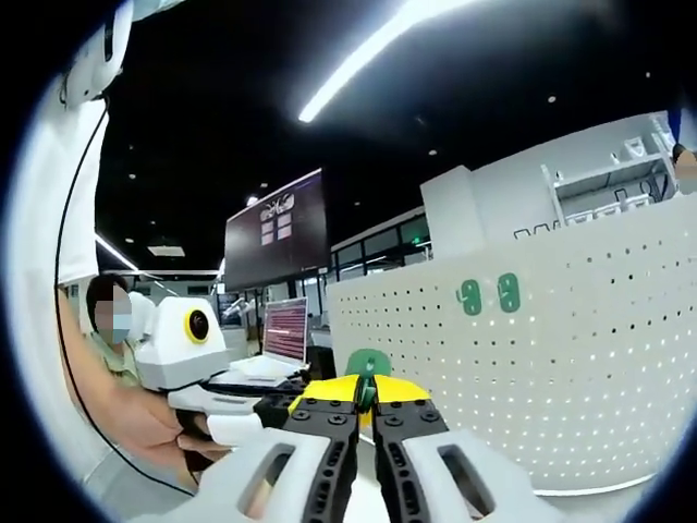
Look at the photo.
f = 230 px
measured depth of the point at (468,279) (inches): 10
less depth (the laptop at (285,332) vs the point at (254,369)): point at (254,369)
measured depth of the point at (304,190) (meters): 0.73
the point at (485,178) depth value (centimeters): 250
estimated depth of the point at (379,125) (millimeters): 2059
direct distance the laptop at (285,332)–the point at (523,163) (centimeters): 296
